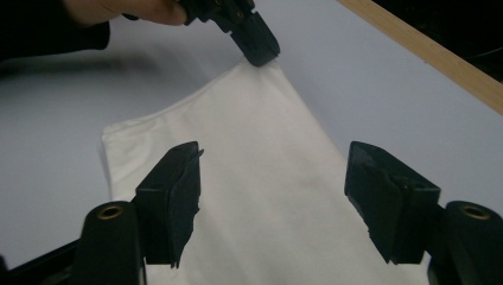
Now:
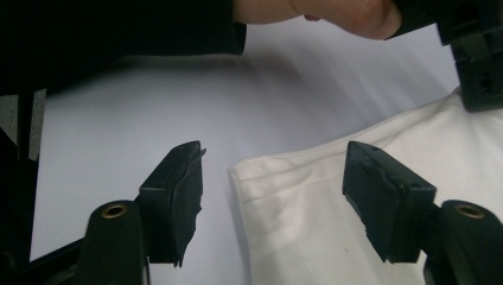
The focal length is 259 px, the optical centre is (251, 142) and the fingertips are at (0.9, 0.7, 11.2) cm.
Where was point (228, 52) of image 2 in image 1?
[92, 48]
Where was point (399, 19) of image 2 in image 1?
[183, 11]
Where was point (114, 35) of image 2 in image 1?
out of view
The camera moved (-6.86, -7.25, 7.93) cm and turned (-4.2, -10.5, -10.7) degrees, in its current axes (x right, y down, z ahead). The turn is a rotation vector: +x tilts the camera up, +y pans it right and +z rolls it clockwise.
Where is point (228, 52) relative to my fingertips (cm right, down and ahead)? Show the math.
Same point in image 1: (92, 48)
Lens distortion: small
Corrected for the turn = (92, 48) rotated by (4.2, 10.5, 10.7) degrees = (167, 12)
Shift in x = 167 - 228 = -61 px
Pixels from centre = 167 - 251 = -84 px
Depth = (focal length * move right - pixels from centre * move ahead) / shift = (259 * (-6.86) - (-84) * 7.93) / (-61) = (-1776.74 - (-666.12)) / (-61) = -1110.62 / (-61) = 18.2 cm
Right of the camera = (x - centre x) * depth / focal length = (228 - 251) * 18.2 / 259 = -1.6 cm
Down from the camera = (y - centre y) * depth / focal length = (52 - 142) * 18.2 / 259 = -6.3 cm
Offset = (right, down, depth) - fingertips = (-1.6, -6.3, 18.2) - (0.9, 0.7, 11.2) = (-2.5, -7.0, 7.0) cm
Would closing now pinch that exact spot? no
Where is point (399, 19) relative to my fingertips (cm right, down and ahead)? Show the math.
Same point in image 1: (183, 11)
Lens distortion: small
Corrected for the turn = (183, 11) rotated by (4.2, 10.5, 10.7) degrees = (257, -17)
Shift in x = 257 - 399 = -142 px
Pixels from centre = 257 - 251 = 6 px
Depth = (focal length * move right - pixels from centre * move ahead) / shift = (259 * (-6.86) - 6 * 7.93) / (-142) = (-1776.74 - 47.58) / (-142) = -1824.32 / (-142) = 12.8 cm
Right of the camera = (x - centre x) * depth / focal length = (399 - 251) * 12.8 / 259 = 7.3 cm
Down from the camera = (y - centre y) * depth / focal length = (19 - 142) * 12.8 / 259 = -6.1 cm
Offset = (right, down, depth) - fingertips = (7.3, -6.1, 12.8) - (0.9, 0.7, 11.2) = (6.4, -6.8, 1.6) cm
Would closing now pinch that exact spot? no
